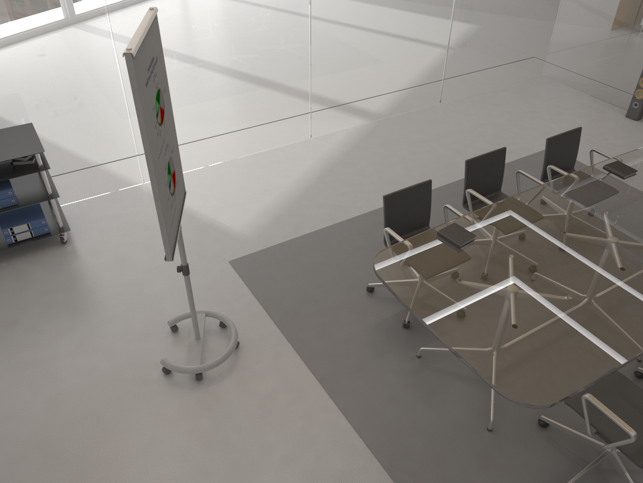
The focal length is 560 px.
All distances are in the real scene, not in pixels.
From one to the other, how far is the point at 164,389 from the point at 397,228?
1.89 metres

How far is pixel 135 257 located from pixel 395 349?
221 centimetres

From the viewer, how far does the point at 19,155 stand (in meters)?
4.06

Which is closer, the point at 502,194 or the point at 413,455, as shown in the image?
the point at 413,455

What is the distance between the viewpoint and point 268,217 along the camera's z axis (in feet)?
16.2

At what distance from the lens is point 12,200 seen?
422 centimetres

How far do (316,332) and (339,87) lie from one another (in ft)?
10.4

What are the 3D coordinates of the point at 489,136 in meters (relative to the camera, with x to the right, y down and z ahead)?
(1.89, -1.18, 6.26)

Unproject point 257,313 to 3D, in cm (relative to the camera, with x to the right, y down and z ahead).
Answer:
(-46, 52, 400)

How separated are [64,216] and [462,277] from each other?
3558 millimetres

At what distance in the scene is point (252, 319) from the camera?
12.9 feet

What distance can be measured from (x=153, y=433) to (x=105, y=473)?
0.32m

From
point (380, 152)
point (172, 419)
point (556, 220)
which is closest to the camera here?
point (172, 419)

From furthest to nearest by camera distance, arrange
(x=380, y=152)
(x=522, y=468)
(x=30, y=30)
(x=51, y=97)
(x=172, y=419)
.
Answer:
1. (x=380, y=152)
2. (x=51, y=97)
3. (x=30, y=30)
4. (x=172, y=419)
5. (x=522, y=468)

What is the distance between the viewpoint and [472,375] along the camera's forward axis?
356 centimetres

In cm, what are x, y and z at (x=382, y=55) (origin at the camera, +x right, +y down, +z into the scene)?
(66, -204, 609)

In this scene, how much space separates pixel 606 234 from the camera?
11.7 ft

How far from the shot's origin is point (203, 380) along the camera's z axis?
138 inches

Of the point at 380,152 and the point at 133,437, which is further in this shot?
the point at 380,152

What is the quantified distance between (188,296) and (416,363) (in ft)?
4.99

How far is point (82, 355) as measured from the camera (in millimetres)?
3676

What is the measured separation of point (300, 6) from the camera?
5278mm

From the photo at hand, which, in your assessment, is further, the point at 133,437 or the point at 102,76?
the point at 102,76
